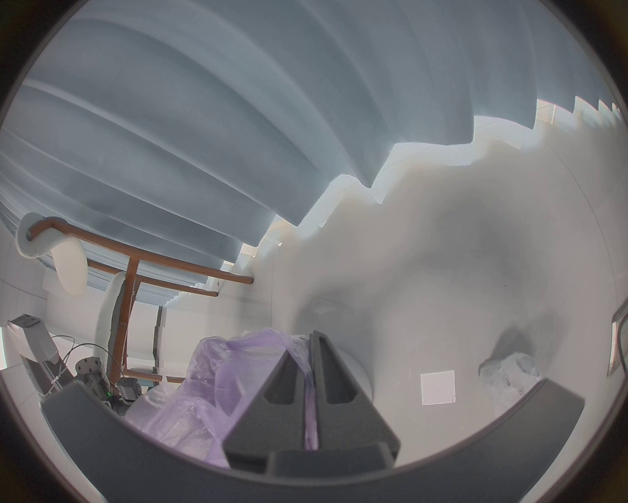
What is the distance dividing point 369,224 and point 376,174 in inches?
4.26

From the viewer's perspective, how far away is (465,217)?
224 mm

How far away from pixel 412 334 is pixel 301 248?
329 millimetres

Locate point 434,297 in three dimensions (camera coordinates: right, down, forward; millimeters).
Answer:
(194, 72, 232)

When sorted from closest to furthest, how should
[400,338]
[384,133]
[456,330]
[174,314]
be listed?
[456,330], [400,338], [384,133], [174,314]

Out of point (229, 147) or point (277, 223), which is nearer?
point (229, 147)

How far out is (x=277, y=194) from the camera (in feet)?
1.213

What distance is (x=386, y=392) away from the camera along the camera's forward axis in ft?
0.738

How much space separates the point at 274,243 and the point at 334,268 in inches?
10.19

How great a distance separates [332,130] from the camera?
23.2 centimetres

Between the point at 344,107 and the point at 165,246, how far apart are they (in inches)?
28.87

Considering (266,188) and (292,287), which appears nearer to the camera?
(266,188)

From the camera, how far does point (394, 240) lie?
0.302 metres

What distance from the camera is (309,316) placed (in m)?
0.377

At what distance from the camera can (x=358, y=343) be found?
29.0cm

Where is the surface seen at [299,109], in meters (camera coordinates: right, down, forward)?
(-0.022, -0.228, 0.224)

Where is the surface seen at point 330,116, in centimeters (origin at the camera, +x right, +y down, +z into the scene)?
(2.5, -20.1, 21.1)

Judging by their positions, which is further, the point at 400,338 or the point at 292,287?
the point at 292,287

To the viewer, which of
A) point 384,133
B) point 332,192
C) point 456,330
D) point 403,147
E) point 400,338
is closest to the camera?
point 456,330

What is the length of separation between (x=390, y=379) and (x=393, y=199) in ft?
1.110

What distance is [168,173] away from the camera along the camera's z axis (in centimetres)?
30.4

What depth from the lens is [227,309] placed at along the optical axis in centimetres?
64.2

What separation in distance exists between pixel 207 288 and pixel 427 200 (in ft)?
3.378
